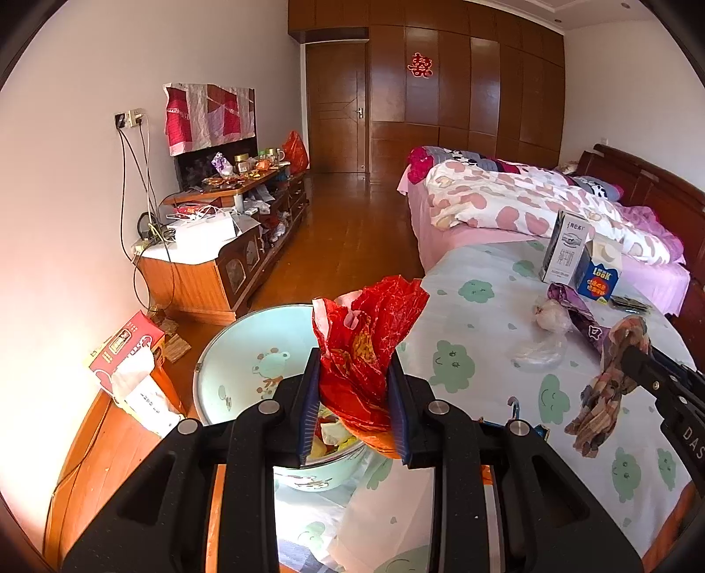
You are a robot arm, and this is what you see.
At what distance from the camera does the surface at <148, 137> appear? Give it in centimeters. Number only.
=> 84.8
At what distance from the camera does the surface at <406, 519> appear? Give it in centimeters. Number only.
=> 15.7
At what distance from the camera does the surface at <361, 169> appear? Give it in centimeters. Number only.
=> 365.9
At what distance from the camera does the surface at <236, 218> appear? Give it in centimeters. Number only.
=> 109.0
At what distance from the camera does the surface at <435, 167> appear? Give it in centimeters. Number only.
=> 128.5
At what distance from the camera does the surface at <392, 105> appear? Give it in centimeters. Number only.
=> 268.4
